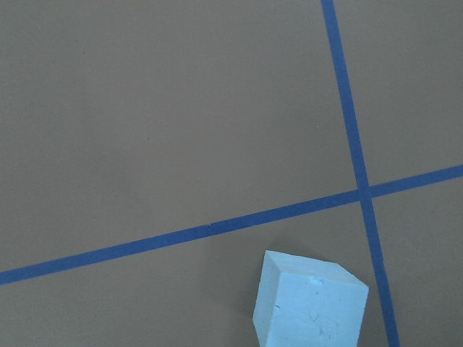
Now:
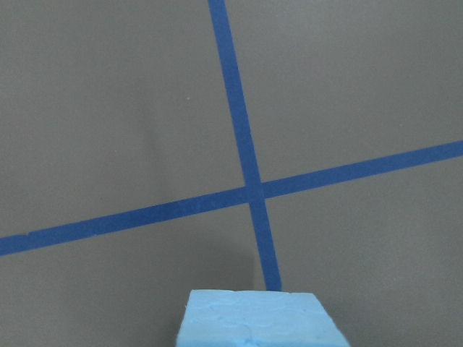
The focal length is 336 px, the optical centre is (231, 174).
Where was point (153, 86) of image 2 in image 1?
[292, 118]
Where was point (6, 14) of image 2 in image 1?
[190, 69]
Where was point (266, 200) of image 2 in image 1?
[373, 199]
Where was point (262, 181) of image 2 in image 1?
[369, 185]
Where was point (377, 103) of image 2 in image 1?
[454, 126]
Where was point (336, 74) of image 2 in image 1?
[424, 105]
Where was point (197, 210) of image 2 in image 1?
[324, 206]
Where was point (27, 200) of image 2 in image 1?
[208, 201]
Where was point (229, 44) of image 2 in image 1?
[347, 85]
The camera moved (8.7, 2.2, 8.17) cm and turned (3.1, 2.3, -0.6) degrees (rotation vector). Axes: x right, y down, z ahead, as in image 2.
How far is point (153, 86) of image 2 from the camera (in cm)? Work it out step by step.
Same point in image 1: (292, 118)
Lens distortion: small
Corrected for the turn = (292, 118) rotated by (-3.1, -2.3, 0.6) degrees = (278, 137)
Shift in x = 278 − 153 = 125 px
Pixels from centre = 278 − 231 = 47 px
Depth = (focal length × move right − pixels from centre × move ahead) ÷ shift = (336 × 8.7 − 47 × 8.17) ÷ 125 = (2923.2 − 383.99) ÷ 125 = 2539.21 ÷ 125 = 20.3 cm
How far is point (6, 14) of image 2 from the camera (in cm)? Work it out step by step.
Same point in image 1: (190, 69)
Lens distortion: small
Corrected for the turn = (190, 69) rotated by (-3.1, -2.3, 0.6) degrees = (178, 88)
Shift in x = 178 − 6 = 172 px
Pixels from centre = 178 − 231 = -53 px
Depth = (focal length × move right − pixels from centre × move ahead) ÷ shift = (336 × 8.7 − (-53) × 8.17) ÷ 172 = (2923.2 − (-433.01)) ÷ 172 = 3356.21 ÷ 172 = 19.5 cm
